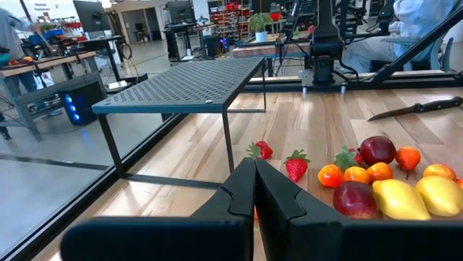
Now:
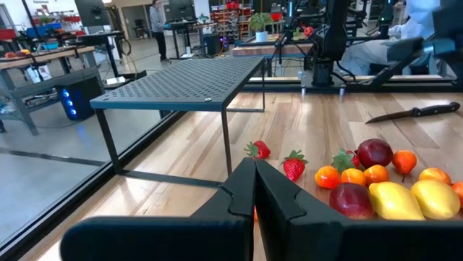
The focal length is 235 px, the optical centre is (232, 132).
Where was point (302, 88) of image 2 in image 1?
[303, 87]
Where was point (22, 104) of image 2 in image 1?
[26, 111]
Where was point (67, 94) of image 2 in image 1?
[70, 100]
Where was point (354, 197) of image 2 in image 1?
[357, 195]
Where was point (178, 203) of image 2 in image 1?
[181, 205]
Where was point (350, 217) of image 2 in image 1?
[354, 215]
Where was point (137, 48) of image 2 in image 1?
[138, 52]
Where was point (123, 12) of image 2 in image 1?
[123, 17]
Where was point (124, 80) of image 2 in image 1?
[125, 84]
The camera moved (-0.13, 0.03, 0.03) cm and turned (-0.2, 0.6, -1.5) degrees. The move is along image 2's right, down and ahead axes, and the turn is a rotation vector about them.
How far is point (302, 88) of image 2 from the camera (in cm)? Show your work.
Same point in image 1: (303, 87)
Lens distortion: small
Corrected for the turn = (303, 87) rotated by (0.2, -0.6, 1.5) degrees = (302, 88)
Shift in x = 302 - 302 = 0 px, too small to triangulate
Depth: about 74.6 cm
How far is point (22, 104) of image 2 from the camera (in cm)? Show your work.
Same point in image 1: (26, 111)
Lens distortion: small
Corrected for the turn = (26, 111) rotated by (0.2, -0.6, 1.5) degrees = (22, 105)
Shift in y = 105 - 104 = 1 px, too small to triangulate
Depth: about 283.7 cm
